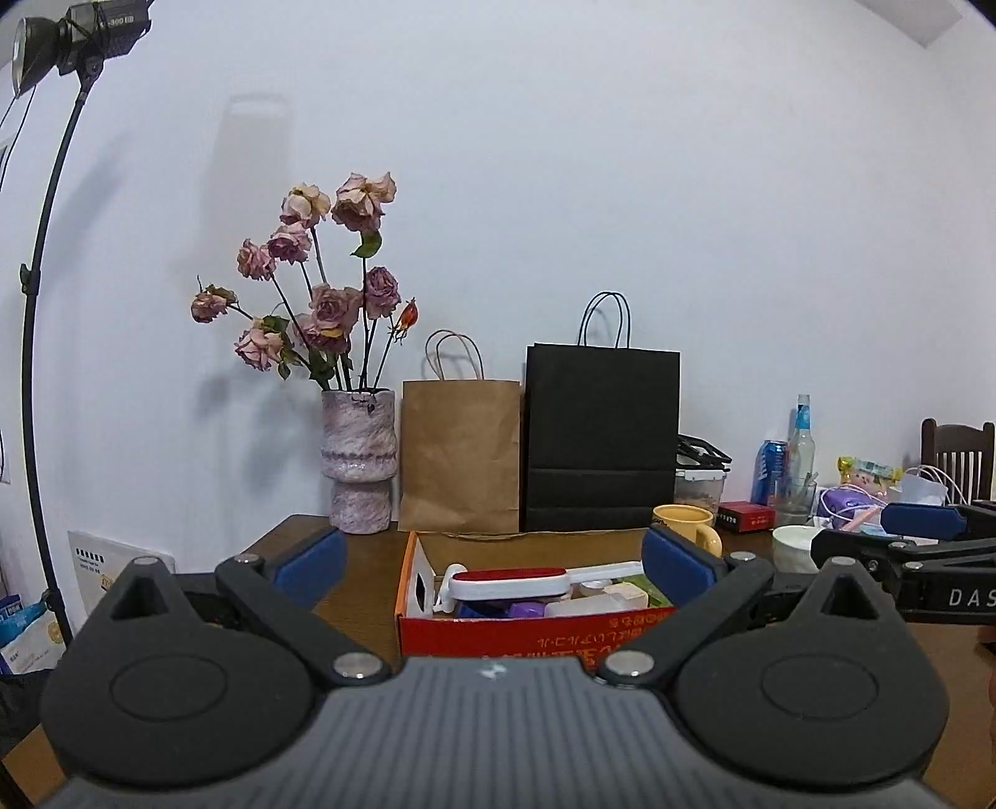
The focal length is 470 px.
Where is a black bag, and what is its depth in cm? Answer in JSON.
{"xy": [599, 428], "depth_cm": 74.3}
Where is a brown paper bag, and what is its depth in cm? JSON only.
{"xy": [458, 425], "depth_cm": 78.8}
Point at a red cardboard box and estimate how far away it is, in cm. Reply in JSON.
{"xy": [423, 633], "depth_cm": 34.9}
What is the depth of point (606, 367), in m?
0.739
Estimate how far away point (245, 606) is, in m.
0.073
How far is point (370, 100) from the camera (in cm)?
78.7
